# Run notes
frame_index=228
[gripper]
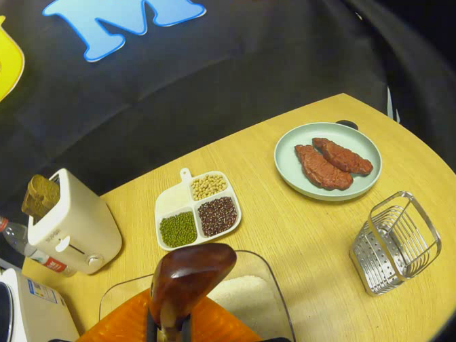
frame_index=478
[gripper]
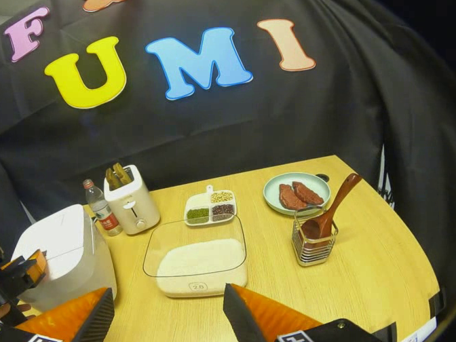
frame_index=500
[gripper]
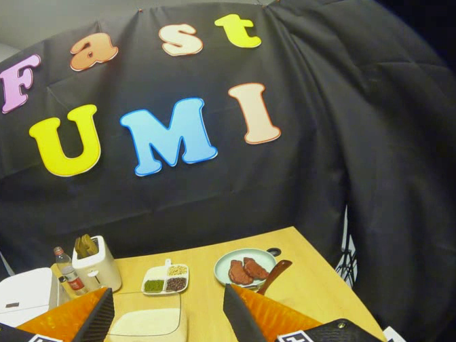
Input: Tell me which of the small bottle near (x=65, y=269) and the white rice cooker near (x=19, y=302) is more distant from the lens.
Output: The small bottle.
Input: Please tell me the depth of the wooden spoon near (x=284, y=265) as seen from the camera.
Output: 0.399m.
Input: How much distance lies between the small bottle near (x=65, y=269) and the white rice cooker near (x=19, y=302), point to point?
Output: 0.222m.
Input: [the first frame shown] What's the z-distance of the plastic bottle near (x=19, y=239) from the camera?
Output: 0.241m.
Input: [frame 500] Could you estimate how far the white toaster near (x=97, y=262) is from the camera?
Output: 0.514m.
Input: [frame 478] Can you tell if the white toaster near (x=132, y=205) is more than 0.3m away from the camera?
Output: Yes.
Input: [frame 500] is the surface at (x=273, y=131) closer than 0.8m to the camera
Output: No.
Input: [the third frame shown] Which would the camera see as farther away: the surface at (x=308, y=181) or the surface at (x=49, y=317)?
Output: The surface at (x=308, y=181).
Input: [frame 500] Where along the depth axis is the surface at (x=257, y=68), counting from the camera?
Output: 0.922m.
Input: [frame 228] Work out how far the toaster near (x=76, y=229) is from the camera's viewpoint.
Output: 0.281m.
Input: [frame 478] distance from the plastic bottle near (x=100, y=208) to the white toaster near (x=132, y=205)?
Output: 0.109m.
